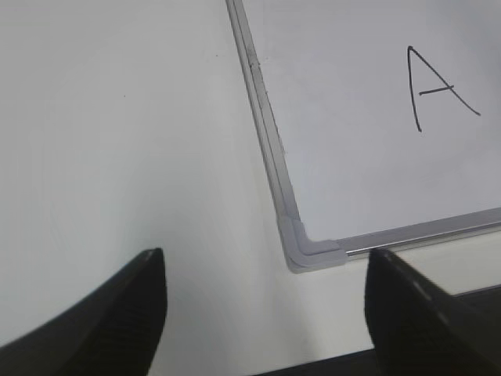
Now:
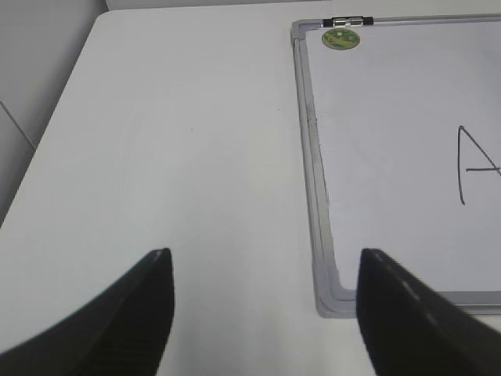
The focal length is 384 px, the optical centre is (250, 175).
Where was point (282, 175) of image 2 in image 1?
[231, 130]
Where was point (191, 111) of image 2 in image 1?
[118, 72]
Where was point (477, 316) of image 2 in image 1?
[444, 243]
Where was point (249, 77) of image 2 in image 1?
[177, 22]
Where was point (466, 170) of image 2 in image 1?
[420, 94]
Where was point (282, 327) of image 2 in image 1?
[254, 292]
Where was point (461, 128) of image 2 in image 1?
[410, 48]
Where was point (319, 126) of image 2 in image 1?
[263, 69]
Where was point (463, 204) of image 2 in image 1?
[420, 130]
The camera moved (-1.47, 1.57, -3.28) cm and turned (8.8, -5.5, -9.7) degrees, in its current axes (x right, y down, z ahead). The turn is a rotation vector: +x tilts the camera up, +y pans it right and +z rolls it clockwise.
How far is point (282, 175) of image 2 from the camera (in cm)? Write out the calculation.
In image 1: (231, 130)
Lens distortion: small
Without the rotation = (231, 130) rotated by (-8.8, 5.5, 9.7) degrees = (271, 190)
Shift in y = 190 - 175 = 15 px
Pixels from centre = 190 - 175 = 15 px
Depth = (focal length × move down - pixels from centre × move ahead) / shift = (384 × 1.57 - 15 × (-3.28)) / 15 = (602.88 - (-49.2)) / 15 = 652.08 / 15 = 43.5 cm
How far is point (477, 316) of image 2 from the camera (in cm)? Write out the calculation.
In image 1: (444, 243)
Lens distortion: small
Without the rotation = (444, 243) rotated by (-8.8, 5.5, 9.7) degrees = (482, 351)
Shift in y = 351 - 316 = 35 px
Pixels from centre = 351 - 175 = 176 px
Depth = (focal length × move down - pixels from centre × move ahead) / shift = (384 × 1.57 - 176 × (-3.28)) / 35 = (602.88 - (-577.28)) / 35 = 1180.16 / 35 = 33.7 cm
